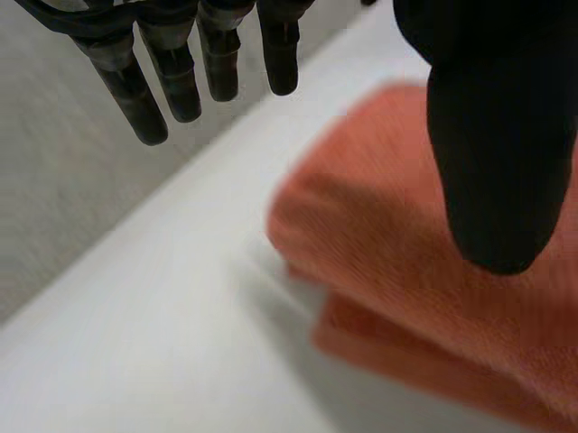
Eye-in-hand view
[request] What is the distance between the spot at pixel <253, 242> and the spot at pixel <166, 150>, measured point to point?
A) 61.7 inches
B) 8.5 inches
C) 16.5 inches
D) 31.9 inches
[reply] C)
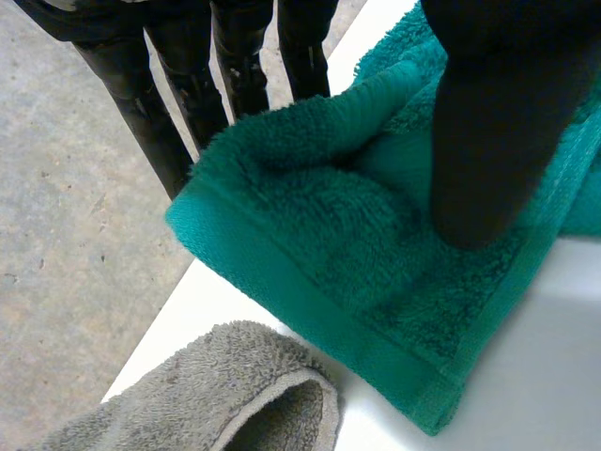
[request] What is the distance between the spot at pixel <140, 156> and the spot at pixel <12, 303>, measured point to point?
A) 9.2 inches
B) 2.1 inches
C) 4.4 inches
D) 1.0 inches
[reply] A)
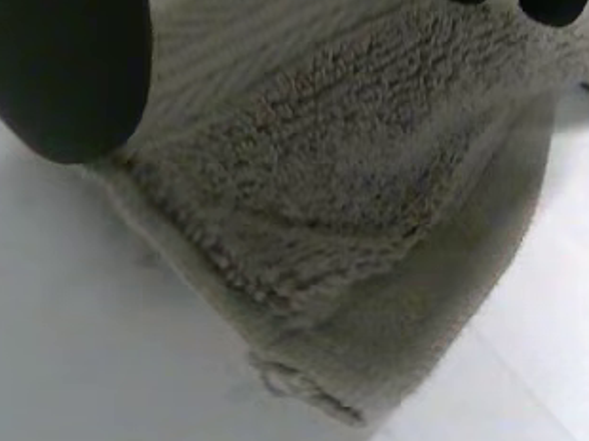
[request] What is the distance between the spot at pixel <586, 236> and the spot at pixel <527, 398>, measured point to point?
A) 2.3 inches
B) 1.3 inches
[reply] A)
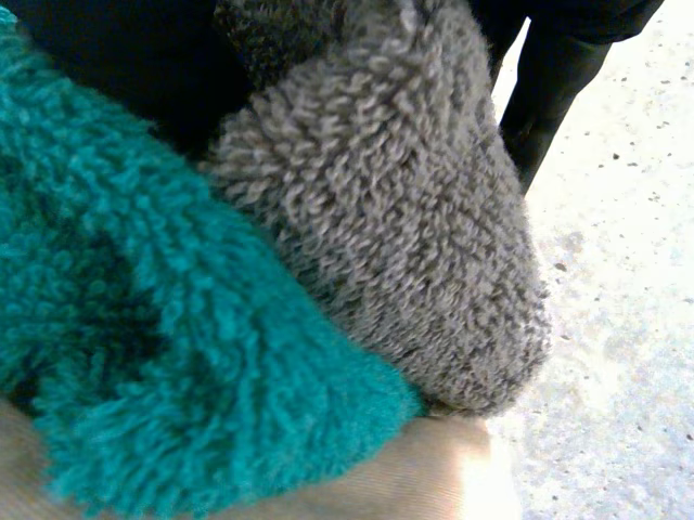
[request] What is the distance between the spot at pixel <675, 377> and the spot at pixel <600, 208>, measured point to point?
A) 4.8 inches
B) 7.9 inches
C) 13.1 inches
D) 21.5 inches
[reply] B)
